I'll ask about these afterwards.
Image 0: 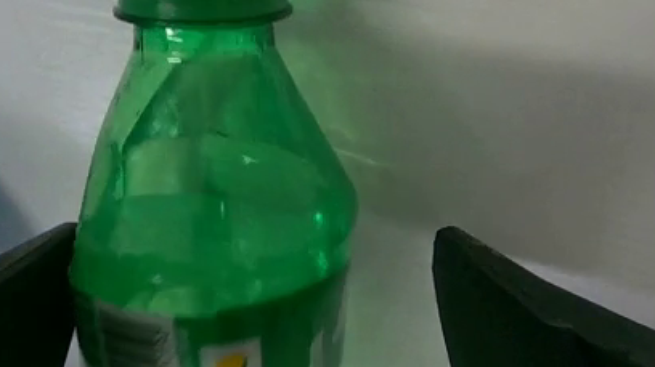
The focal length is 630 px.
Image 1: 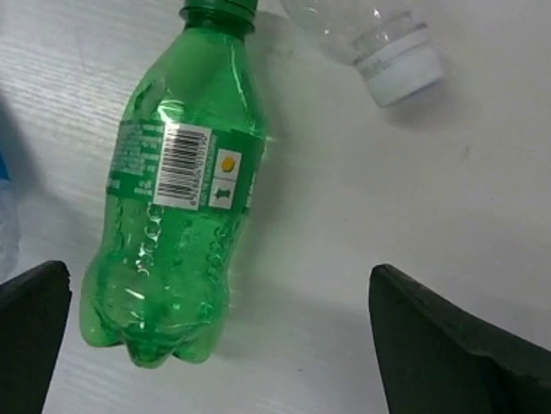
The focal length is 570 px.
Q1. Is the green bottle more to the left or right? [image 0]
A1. left

